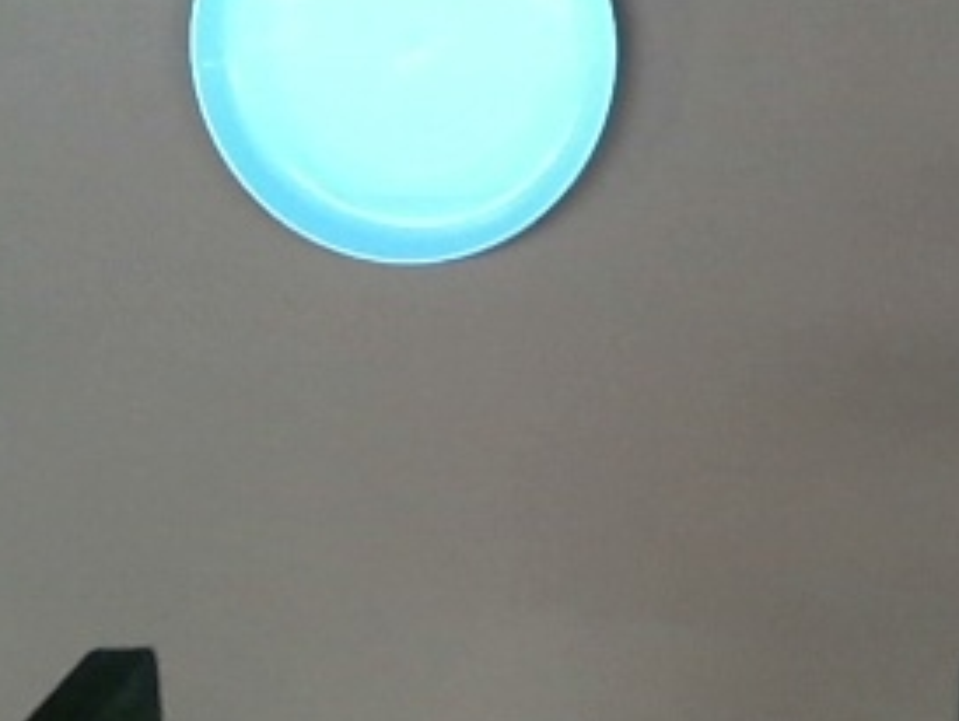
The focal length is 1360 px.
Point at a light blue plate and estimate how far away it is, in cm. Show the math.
Position in the image: (404, 29)
Edges: (194, 45), (614, 45)
Span in the image = 614 - 194 = 420 px
Actual span ~ 18.3 cm
Distance from the camera = focal length * actual span / span in the image = 1360 * 18.3 / 420 = 59.3 cm
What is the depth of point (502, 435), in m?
0.624
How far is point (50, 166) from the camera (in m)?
0.615
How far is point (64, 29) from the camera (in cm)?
60.5
